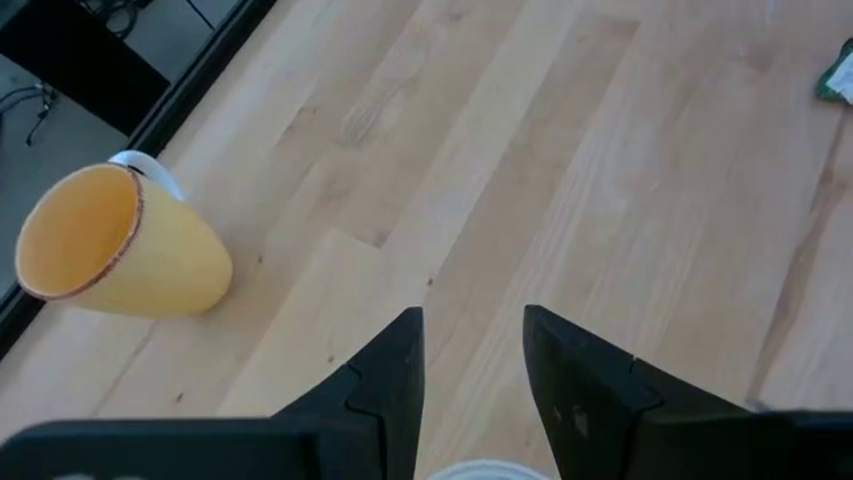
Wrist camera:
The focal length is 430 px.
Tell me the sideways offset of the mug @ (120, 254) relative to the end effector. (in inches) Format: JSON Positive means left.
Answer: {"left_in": 7.1}
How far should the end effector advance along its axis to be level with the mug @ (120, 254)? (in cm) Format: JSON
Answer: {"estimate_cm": 12.0}
